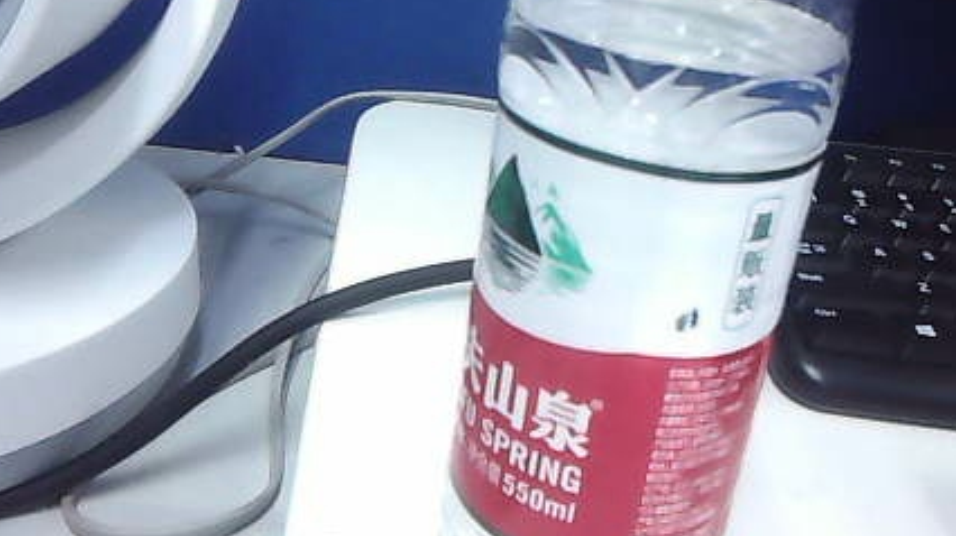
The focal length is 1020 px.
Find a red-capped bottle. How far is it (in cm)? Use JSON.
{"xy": [678, 43], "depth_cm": 16.7}
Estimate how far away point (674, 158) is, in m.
0.171
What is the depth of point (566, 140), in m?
0.177
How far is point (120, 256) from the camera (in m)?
0.353
